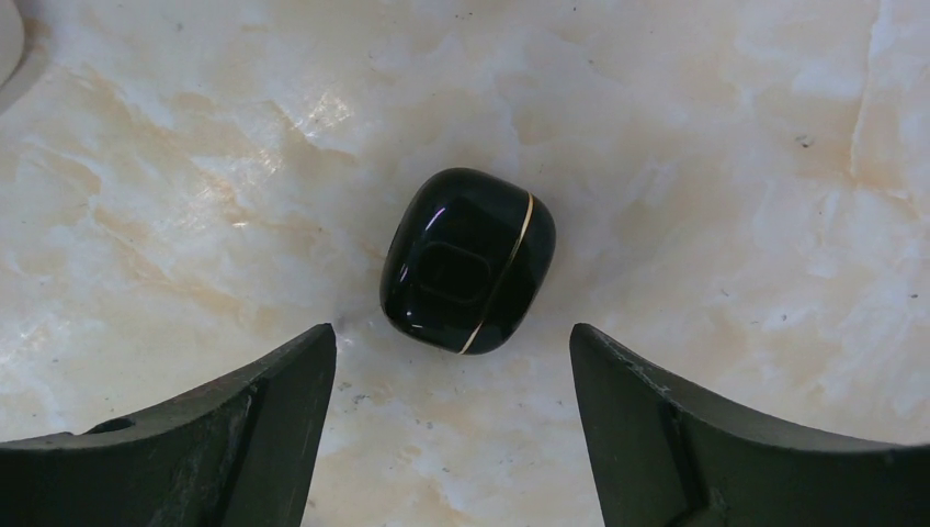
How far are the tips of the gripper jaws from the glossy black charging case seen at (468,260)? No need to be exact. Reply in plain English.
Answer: Measured at the fingertips, my distance to the glossy black charging case seen at (468,260) is 3 cm.
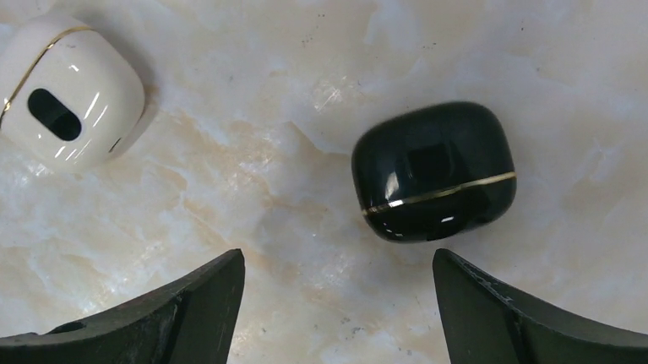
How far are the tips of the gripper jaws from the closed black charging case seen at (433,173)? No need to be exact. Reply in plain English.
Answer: Measured at the fingertips, my distance to the closed black charging case seen at (433,173) is 5 cm.
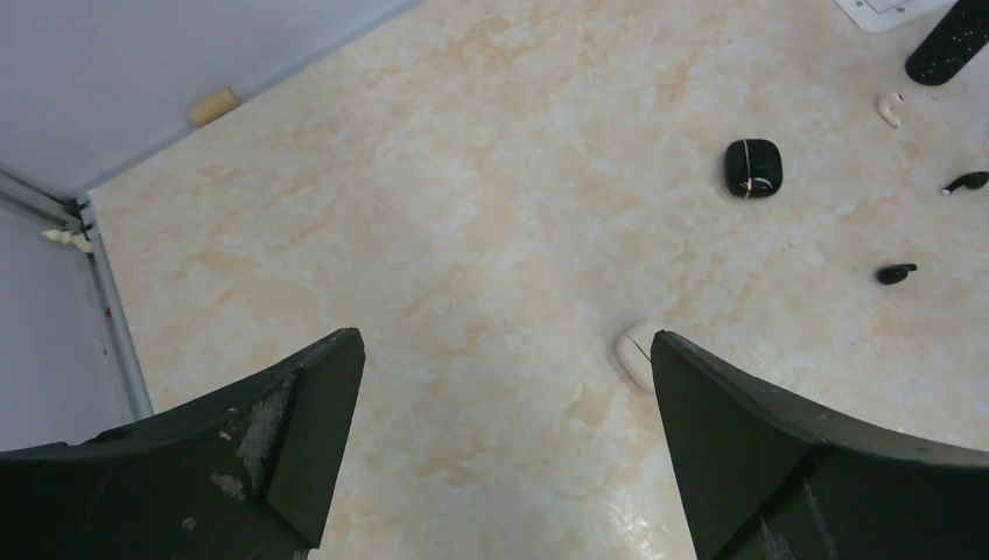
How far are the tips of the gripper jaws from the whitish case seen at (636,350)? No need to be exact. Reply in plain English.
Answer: Measured at the fingertips, my distance to the whitish case seen at (636,350) is 25 cm.
